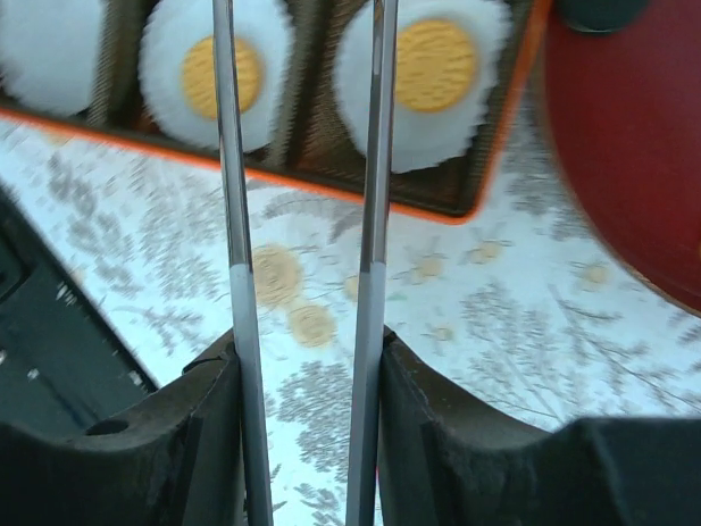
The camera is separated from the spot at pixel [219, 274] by 32 cm.
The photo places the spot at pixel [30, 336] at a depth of 33 cm.
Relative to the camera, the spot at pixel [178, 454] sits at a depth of 6 cm.
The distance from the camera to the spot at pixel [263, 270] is 31 cm.
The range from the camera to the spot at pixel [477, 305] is 30 cm.
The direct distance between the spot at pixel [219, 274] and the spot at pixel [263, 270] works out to 3 cm.
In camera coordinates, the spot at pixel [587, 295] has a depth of 29 cm.
